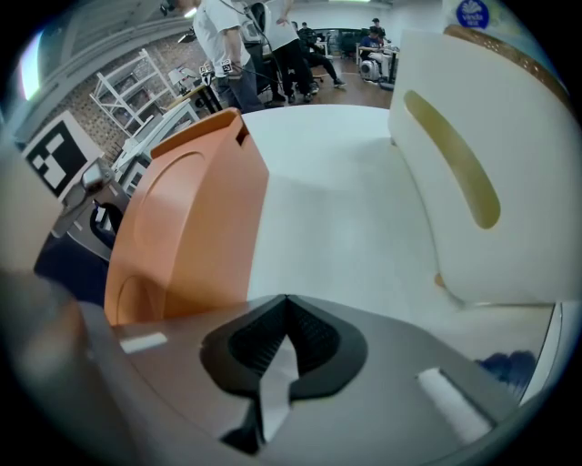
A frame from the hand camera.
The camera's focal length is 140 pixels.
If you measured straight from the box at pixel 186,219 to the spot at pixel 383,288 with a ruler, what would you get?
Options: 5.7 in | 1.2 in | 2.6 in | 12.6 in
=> 5.7 in
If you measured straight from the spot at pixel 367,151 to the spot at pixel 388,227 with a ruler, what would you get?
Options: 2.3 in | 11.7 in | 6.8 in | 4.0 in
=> 4.0 in
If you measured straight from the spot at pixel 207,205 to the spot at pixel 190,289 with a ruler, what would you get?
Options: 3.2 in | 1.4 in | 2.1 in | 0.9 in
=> 2.1 in
